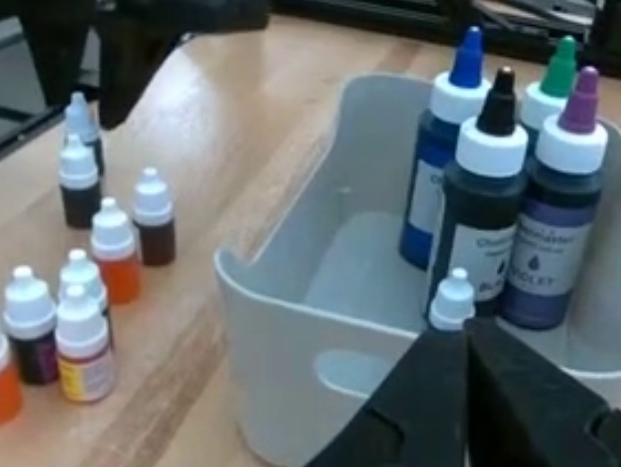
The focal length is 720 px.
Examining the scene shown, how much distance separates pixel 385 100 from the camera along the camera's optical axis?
0.36 metres

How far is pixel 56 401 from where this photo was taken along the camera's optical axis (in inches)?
11.15

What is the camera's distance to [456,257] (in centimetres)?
29.5

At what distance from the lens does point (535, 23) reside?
2.206ft

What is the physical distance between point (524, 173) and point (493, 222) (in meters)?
0.02

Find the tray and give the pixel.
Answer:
(281, 295)

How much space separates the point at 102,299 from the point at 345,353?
11.7 centimetres

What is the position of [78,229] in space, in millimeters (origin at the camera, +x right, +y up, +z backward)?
(-115, 2, -377)

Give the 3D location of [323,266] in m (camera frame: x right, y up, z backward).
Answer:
(0.008, -0.016, -0.357)

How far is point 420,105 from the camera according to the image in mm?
355

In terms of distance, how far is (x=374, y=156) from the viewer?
1.225ft

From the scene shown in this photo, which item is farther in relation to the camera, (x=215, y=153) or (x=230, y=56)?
(x=230, y=56)

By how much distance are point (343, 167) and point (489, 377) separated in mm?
288

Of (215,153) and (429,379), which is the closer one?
(429,379)

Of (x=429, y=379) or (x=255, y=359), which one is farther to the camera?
(x=255, y=359)

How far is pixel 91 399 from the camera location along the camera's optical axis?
28.2 centimetres

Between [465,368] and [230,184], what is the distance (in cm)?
34.6

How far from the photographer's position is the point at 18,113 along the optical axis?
2297mm
